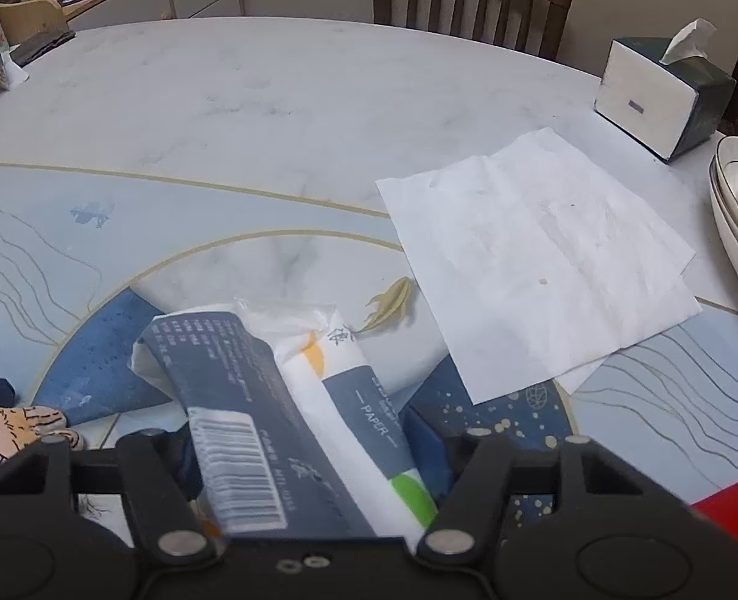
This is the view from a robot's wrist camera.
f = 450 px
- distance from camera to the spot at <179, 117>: 12.2 in
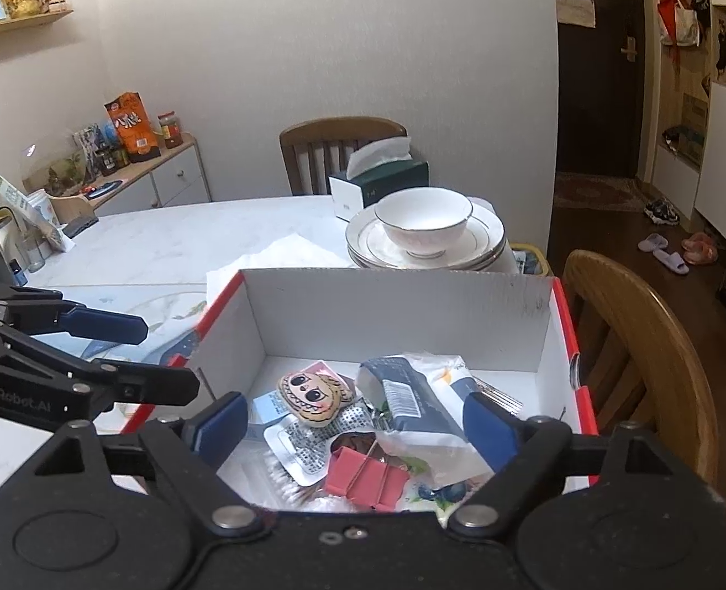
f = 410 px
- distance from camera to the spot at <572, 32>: 81.9 in
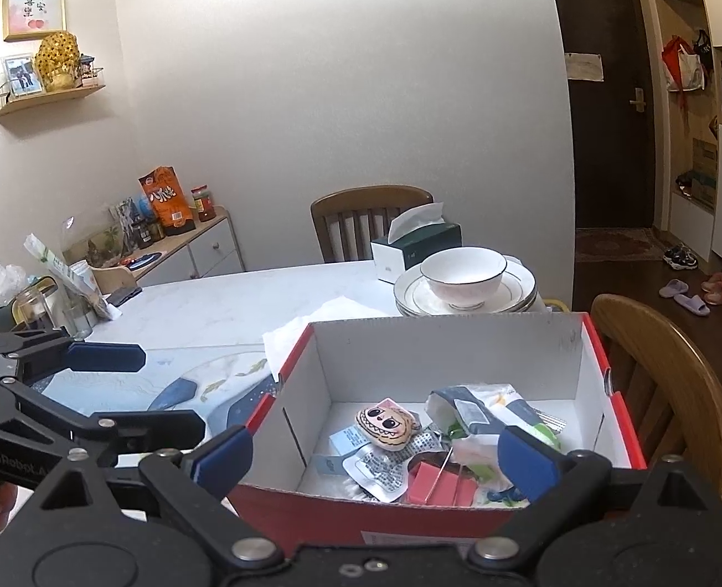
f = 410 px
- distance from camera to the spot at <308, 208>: 59.6 in
